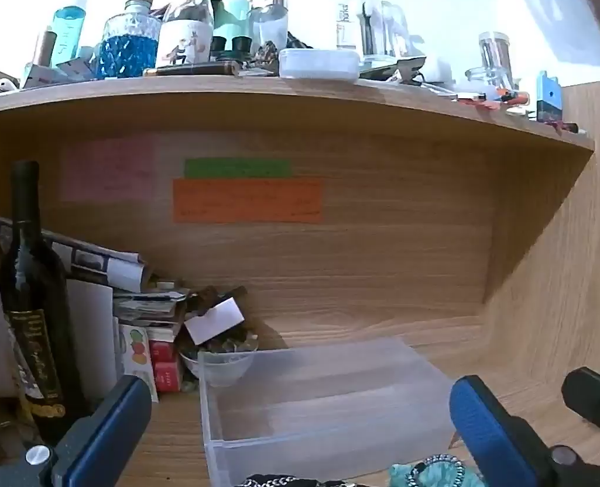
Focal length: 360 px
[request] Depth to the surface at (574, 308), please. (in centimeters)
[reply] The camera is 37 cm from the surface at (574, 308).
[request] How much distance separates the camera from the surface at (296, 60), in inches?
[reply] It's about 10 in away.
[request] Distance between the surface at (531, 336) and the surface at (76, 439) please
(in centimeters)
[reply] About 57 cm.
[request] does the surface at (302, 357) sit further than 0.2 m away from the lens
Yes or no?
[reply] Yes
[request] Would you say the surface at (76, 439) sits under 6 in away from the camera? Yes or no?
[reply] Yes
